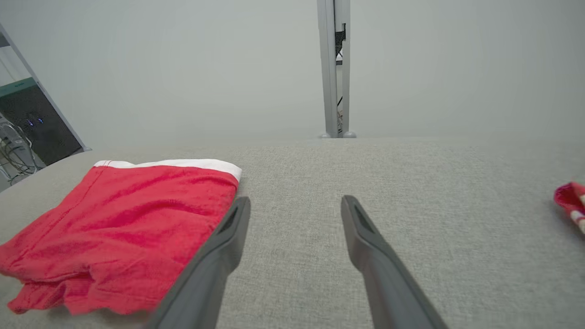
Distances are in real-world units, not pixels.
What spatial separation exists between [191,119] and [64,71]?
0.464 metres

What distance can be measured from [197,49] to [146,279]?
64.2cm

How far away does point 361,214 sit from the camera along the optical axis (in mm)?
92

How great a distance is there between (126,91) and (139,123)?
11.1 centimetres

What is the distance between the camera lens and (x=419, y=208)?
0.208 m

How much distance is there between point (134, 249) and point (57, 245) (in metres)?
0.058

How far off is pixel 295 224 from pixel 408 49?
52.2 cm

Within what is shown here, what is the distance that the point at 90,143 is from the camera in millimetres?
905

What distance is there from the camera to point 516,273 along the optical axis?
148 mm

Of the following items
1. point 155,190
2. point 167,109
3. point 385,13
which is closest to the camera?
point 155,190

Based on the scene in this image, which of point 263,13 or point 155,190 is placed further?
point 263,13

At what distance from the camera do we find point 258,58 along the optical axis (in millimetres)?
584

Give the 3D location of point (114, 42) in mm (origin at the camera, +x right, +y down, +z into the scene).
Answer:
(-512, -405, 636)

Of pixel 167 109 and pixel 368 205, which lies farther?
pixel 167 109

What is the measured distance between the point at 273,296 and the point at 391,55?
57.8 centimetres

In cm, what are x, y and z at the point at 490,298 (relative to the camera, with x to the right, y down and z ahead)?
(12.9, 7.6, 13.9)

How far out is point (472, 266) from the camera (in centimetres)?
15.7

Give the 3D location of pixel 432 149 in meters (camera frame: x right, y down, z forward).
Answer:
(0.191, -0.043, 0.299)

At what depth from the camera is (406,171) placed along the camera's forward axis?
0.259m

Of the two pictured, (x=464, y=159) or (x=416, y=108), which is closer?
(x=464, y=159)

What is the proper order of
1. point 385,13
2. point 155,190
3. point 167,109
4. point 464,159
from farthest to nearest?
point 167,109
point 385,13
point 464,159
point 155,190

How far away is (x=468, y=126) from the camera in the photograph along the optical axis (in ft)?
1.861

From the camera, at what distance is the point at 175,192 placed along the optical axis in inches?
8.24
